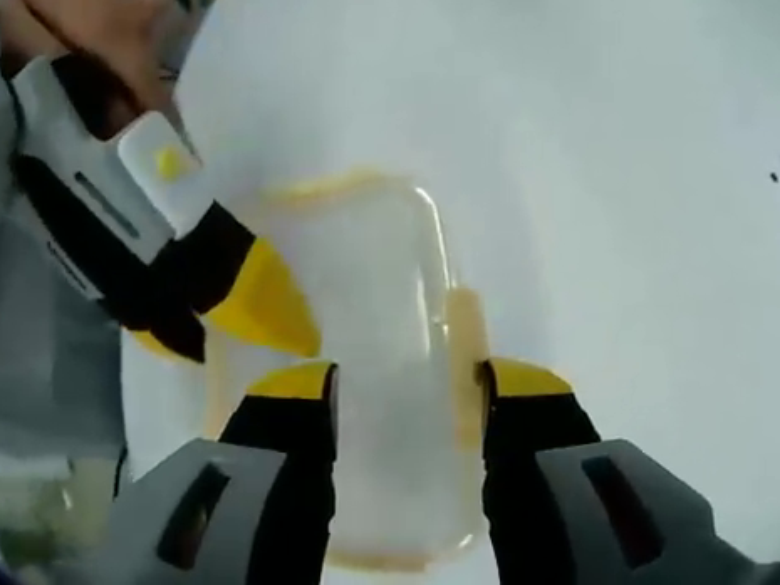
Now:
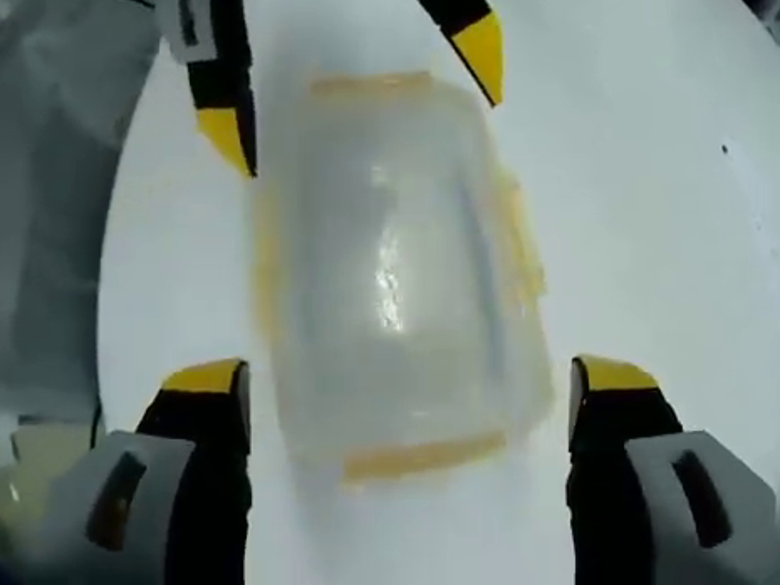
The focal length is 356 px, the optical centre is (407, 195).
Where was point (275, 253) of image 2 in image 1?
hidden
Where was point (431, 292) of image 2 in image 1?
[406, 385]
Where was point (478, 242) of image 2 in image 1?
[461, 332]
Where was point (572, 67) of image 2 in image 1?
[589, 98]
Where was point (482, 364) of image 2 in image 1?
[455, 458]
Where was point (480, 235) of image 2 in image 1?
[463, 324]
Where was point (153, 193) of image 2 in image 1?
hidden
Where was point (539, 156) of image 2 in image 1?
[541, 223]
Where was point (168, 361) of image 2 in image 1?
[177, 422]
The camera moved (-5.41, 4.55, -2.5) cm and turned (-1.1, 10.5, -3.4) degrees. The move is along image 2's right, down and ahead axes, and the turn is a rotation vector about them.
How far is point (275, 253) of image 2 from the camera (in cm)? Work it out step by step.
Same point in image 1: hidden, so can't triangulate
Depth by eye ≈ 21.1 cm
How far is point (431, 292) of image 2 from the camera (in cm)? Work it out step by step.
Same point in image 1: (406, 385)
Lens distortion: too large to triangulate
Depth by eye ≈ 20.4 cm
